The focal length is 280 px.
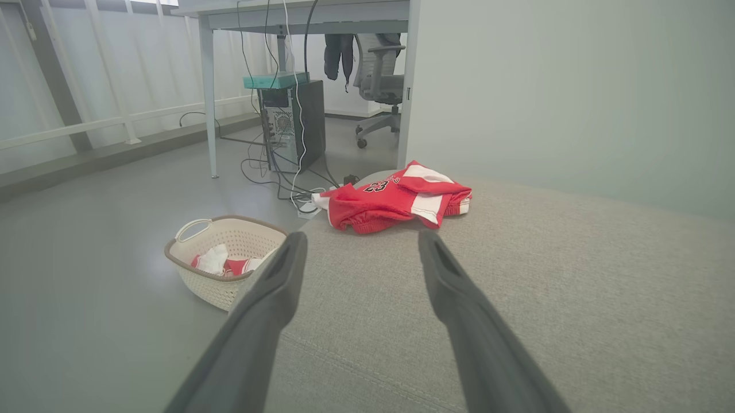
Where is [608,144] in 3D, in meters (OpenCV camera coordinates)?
(0.629, -0.202, 0.719)

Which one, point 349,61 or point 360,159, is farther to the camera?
point 349,61

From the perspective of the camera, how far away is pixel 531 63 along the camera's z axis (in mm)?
715

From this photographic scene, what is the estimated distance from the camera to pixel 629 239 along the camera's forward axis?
0.369 metres

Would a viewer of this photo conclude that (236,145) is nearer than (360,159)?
No

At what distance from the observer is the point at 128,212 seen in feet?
4.110

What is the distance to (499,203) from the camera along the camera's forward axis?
1.523 ft

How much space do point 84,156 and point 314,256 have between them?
2.204 metres

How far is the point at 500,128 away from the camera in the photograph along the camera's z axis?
2.670 feet

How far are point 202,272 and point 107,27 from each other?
208.8 cm

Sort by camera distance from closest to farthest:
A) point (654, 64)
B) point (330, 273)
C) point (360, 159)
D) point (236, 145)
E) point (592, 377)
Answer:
point (592, 377), point (330, 273), point (654, 64), point (360, 159), point (236, 145)

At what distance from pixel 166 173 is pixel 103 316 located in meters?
1.188

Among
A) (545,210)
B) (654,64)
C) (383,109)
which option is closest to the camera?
(545,210)

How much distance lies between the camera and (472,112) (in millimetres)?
828

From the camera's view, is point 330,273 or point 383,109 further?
point 383,109

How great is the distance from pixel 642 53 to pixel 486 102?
0.356 m

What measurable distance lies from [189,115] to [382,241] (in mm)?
2644

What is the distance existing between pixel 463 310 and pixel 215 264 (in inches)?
32.83

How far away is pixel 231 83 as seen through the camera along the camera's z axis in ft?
8.629

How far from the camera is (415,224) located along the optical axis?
0.406m

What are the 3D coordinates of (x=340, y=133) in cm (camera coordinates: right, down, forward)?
(-25.2, -80.4, 258.5)

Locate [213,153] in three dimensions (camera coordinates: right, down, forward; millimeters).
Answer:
(-828, -362, 1492)

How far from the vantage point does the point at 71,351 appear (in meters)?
0.630
